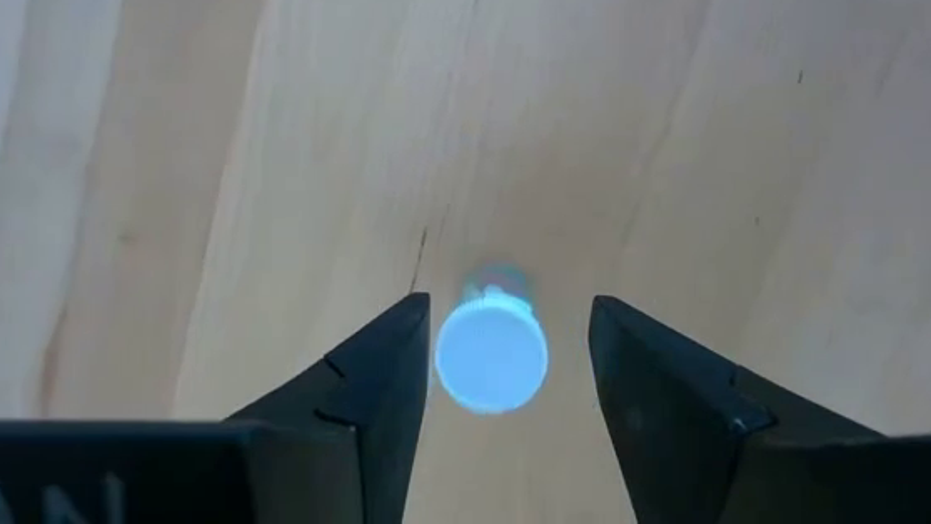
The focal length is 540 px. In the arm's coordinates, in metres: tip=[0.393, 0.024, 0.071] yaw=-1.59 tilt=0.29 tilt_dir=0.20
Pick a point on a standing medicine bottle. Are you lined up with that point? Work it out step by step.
Standing medicine bottle: pixel (493, 352)
Spot straight below the gripper: (512, 311)
Gap right in the image ≈ -0.005 m
Gap up in the image ≈ -0.010 m
Image right, in the arm's axes = (cos(yaw), sin(yaw)) = (cos(-1.59), sin(-1.59)) = (-0.019, -1.000)
Image up, in the arm's axes = (-sin(yaw), cos(yaw)) = (1.000, -0.019)
Move = gap right · image right + gap up · image up = -0.005 · (-0.019, -1.000) + (-0.010) · (1.000, -0.019) = (-0.010, 0.005) m
New position = tip + move = (0.393, 0.024) + (-0.010, 0.005) = (0.383, 0.029) m
Distance to move = √((-0.010)² + 0.005²) = 0.011 m
Lined up (within 0.02 m)? 0.011 < 0.02, so yes
